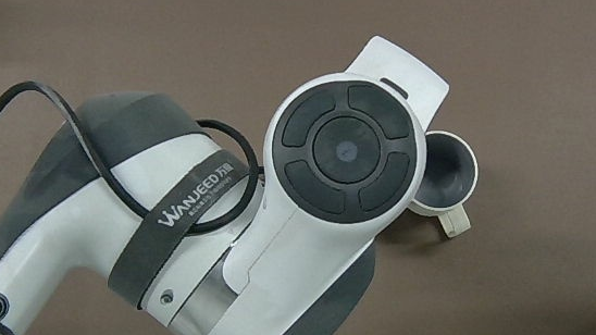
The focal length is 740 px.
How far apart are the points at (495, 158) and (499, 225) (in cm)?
7.9
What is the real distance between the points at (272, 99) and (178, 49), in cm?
12.6
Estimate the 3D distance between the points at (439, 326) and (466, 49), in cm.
32.5
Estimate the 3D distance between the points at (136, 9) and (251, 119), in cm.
19.2
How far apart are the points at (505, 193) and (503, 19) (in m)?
0.21
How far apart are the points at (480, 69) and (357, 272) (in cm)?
53.9
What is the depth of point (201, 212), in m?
0.38
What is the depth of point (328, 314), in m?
0.39
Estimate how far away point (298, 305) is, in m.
0.38
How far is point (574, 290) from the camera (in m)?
0.84
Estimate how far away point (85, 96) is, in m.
0.87
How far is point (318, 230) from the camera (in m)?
0.35
